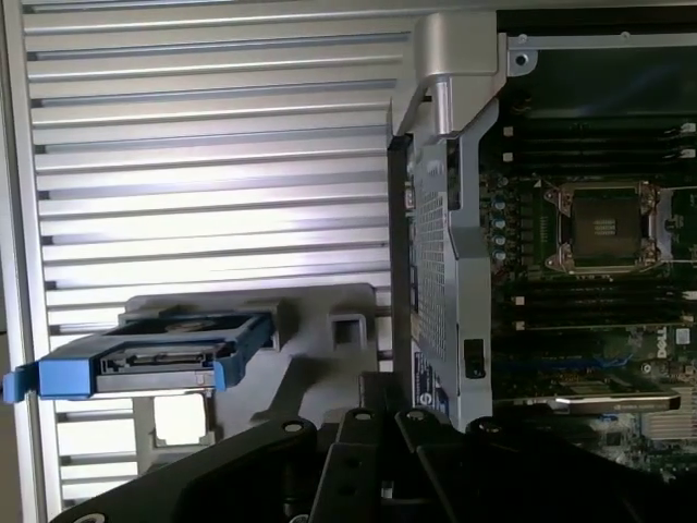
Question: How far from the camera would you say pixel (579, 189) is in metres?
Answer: 0.356 m

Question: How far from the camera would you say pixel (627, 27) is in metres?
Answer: 0.206 m

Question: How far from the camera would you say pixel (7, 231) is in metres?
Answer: 0.375 m

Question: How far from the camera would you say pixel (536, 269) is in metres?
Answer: 0.359 m

